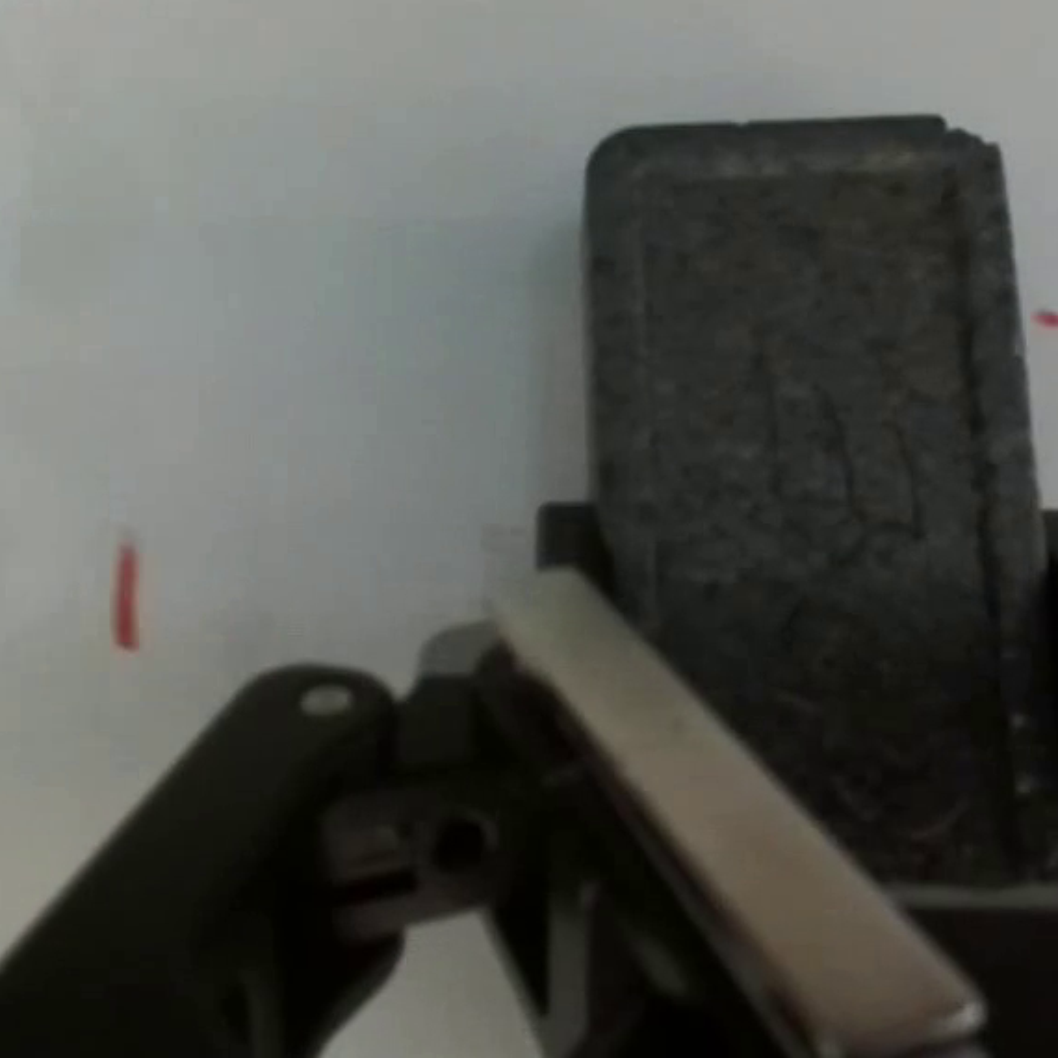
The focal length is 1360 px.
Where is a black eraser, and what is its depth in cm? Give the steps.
Location: (806, 355)
Opposite edges: (602, 528), (1036, 485)
Size in pixels = sqrt((1036 - 602)**2 + (528 - 485)**2) = 436 px
Real size ~ 4.9 cm
Distance = focal length * real size / size in pixels = 1360 * 4.9 / 436 = 15.3 cm
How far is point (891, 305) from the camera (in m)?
0.157
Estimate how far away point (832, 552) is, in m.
0.150
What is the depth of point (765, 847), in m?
0.089
